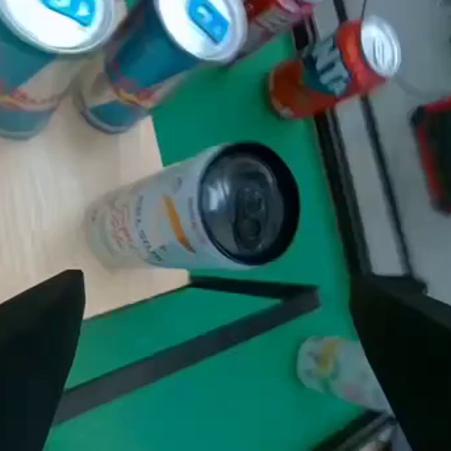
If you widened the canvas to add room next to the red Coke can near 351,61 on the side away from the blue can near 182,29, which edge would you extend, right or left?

right

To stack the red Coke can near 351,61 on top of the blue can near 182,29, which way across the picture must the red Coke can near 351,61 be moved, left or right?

left

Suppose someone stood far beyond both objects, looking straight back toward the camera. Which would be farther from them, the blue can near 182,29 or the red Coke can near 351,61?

the blue can

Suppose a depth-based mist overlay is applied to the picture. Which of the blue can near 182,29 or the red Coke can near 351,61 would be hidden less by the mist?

the blue can

